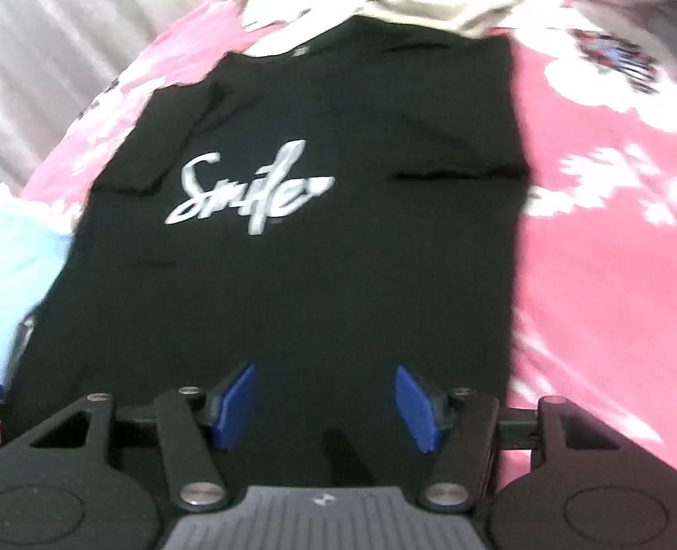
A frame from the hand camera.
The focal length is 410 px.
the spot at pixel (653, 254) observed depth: 8.0 inches
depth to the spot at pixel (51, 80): 43.1 inches
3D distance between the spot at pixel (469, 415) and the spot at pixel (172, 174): 15.6 inches
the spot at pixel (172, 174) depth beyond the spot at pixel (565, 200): 6.0 inches
